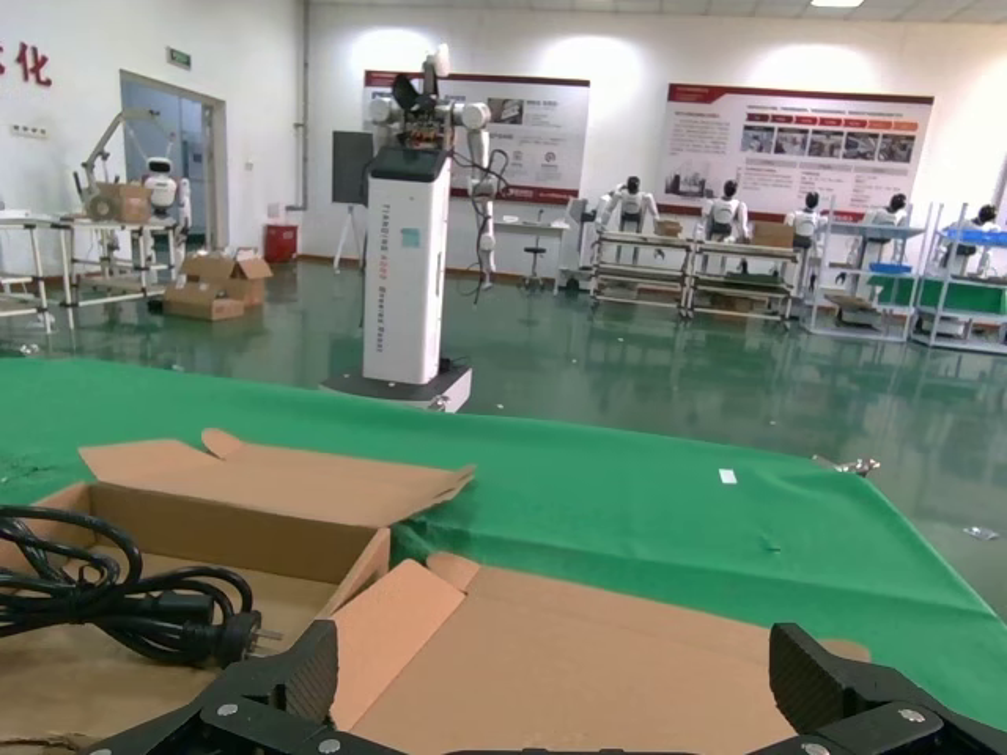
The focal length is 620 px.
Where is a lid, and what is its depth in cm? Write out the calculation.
Position in the image: (337, 488)
Edges: (82, 448), (444, 500)
Size in the image = √((444 − 82)² + (500 − 448)²) = 366 px
Actual size ≈ 33.4 cm
Distance = focal length × actual size / size in the image = 620 × 33.4 / 366 = 56.6 cm
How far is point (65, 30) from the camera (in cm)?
460.2
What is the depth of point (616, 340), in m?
4.826
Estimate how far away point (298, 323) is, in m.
4.738
